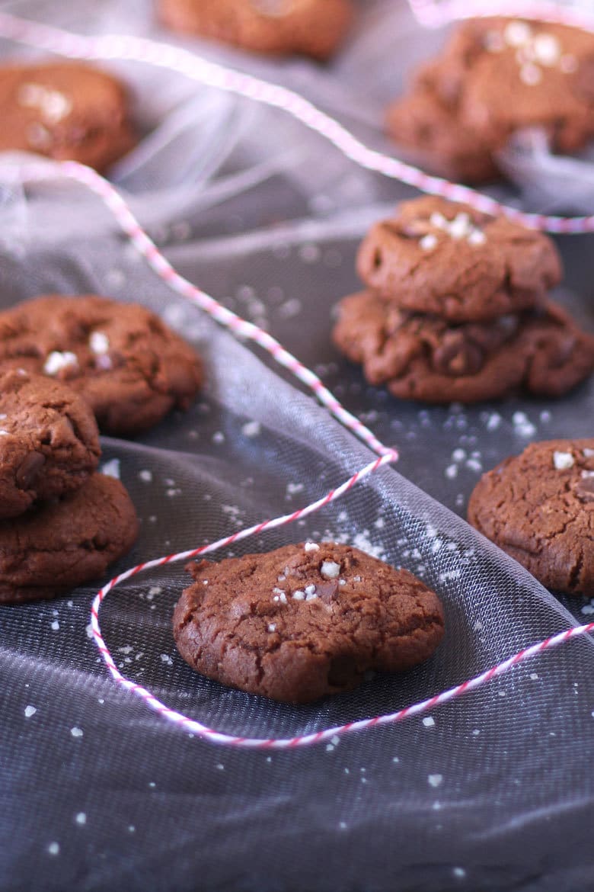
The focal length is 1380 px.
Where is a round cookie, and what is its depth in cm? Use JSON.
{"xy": [304, 620], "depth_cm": 30.5}
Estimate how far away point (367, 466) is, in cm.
34.7
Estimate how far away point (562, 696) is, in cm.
30.3
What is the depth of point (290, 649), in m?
0.297
